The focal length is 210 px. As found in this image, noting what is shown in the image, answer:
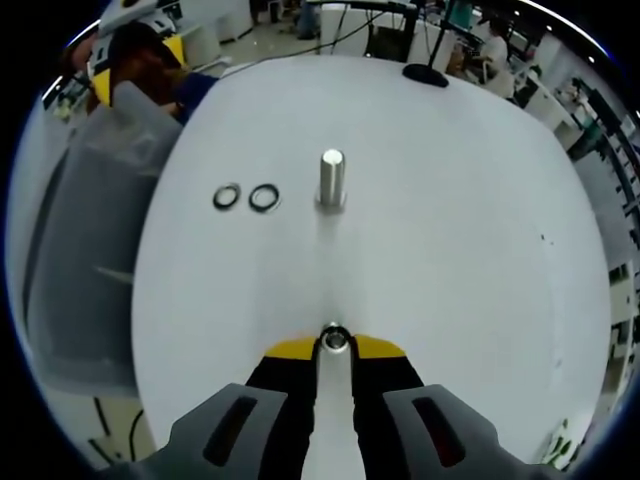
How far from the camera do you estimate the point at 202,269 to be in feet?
0.61

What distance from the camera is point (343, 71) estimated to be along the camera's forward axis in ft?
1.05

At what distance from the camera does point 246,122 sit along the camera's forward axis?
0.26m

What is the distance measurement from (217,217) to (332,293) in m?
0.14

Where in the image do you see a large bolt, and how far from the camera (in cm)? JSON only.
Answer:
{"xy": [330, 179], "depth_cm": 16.4}

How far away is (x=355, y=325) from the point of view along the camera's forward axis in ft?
0.56

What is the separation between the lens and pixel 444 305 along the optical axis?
0.18 m

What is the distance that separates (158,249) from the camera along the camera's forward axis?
0.19 m

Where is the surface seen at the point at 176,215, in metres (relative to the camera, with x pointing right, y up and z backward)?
(-0.182, 0.033, -0.206)

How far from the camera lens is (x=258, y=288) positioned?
0.18m

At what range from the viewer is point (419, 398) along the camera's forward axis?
2.00 inches

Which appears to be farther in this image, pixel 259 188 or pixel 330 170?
pixel 259 188

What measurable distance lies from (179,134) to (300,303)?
0.35 metres

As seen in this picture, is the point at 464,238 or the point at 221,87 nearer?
the point at 464,238

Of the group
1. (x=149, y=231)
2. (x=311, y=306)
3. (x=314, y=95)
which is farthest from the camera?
(x=314, y=95)

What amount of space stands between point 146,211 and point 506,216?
50.4 cm

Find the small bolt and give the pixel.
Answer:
(335, 339)

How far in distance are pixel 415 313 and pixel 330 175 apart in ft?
0.47

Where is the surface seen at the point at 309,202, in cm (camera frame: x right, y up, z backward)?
(-1.9, 4.1, -21.2)
